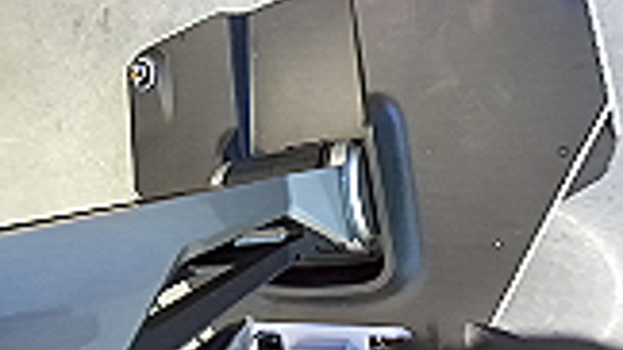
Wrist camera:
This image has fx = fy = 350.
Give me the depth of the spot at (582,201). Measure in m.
0.562
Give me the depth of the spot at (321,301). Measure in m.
0.420
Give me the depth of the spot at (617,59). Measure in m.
0.530
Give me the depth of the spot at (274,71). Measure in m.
0.522
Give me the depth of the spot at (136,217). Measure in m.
0.148
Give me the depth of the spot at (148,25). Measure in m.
0.906
